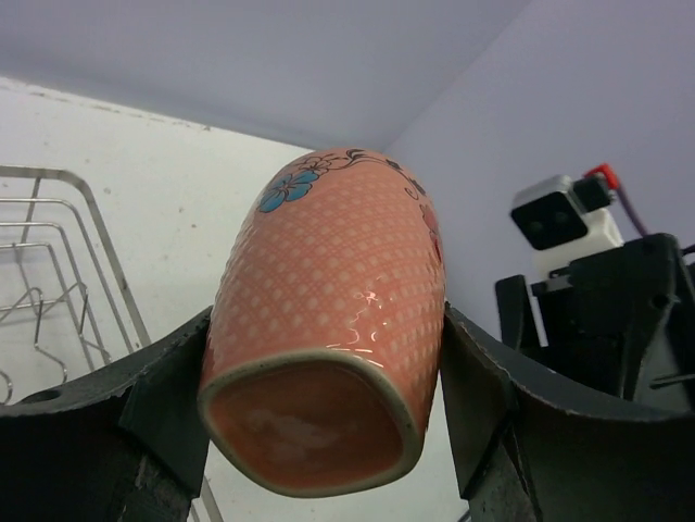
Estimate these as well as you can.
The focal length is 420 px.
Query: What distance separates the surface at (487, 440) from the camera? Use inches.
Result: Approx. 3.5 in.
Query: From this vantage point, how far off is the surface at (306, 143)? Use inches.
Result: Approx. 36.1 in.
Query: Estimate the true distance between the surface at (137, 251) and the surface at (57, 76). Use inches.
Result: Approx. 11.1 in.
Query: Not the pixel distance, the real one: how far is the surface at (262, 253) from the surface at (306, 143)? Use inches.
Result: Approx. 33.5 in.
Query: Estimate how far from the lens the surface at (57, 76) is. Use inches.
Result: Approx. 21.8 in.
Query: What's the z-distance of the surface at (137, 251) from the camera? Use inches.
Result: Approx. 19.2 in.
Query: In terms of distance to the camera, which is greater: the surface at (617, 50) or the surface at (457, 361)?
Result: The surface at (617, 50).
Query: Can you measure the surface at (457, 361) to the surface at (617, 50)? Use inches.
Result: Approx. 34.8 in.
